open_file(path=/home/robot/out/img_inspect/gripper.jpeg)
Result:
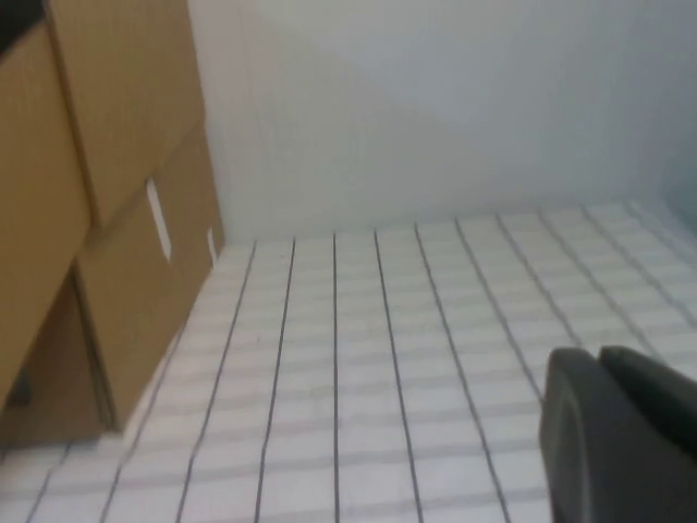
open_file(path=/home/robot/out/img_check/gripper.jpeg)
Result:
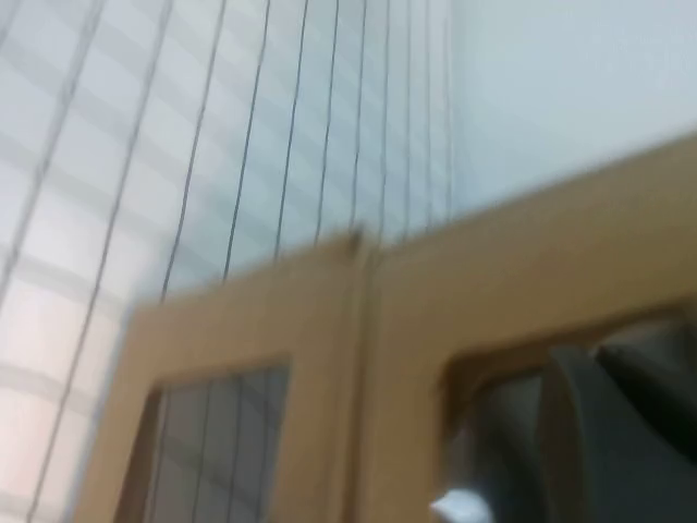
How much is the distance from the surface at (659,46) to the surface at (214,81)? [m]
0.366 meters
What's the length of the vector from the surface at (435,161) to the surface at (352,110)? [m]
0.138 meters
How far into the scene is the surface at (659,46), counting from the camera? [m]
0.543 meters
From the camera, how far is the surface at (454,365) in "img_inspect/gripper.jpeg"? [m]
0.490 meters
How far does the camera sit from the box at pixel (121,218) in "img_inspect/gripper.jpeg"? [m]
0.468 meters
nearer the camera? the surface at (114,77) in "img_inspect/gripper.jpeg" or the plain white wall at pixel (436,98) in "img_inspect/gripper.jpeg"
the surface at (114,77) in "img_inspect/gripper.jpeg"
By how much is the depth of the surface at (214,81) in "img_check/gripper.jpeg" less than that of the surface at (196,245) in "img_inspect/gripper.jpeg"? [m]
0.211 meters
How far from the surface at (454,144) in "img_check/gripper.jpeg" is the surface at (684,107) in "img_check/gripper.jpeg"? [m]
0.211 meters
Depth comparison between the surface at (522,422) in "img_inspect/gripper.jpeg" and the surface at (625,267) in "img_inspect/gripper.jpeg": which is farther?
the surface at (625,267) in "img_inspect/gripper.jpeg"
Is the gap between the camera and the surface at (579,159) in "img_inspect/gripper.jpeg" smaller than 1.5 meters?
yes
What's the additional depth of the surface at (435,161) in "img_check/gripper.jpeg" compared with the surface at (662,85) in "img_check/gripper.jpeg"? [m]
0.149 meters
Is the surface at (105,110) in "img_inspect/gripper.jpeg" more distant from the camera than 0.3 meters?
yes
